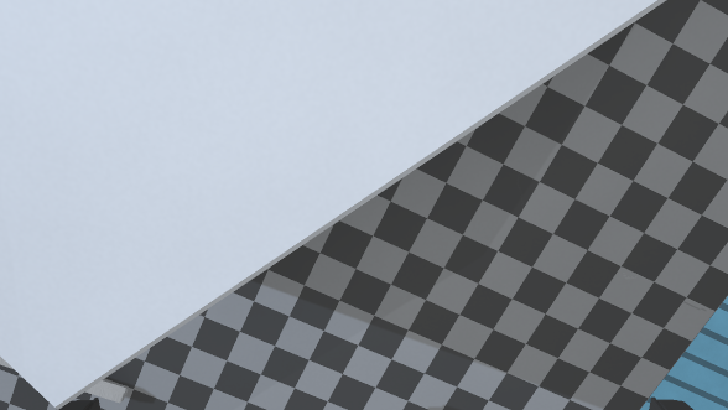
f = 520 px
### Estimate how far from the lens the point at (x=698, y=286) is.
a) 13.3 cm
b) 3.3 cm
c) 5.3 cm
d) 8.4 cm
a)

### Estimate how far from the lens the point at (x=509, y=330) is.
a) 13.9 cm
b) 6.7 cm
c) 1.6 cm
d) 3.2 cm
a)

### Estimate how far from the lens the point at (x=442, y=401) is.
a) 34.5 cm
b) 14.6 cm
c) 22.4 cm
b)

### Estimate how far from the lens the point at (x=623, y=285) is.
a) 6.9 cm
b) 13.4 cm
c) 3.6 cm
b)

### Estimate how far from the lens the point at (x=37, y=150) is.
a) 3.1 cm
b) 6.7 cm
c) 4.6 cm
b)

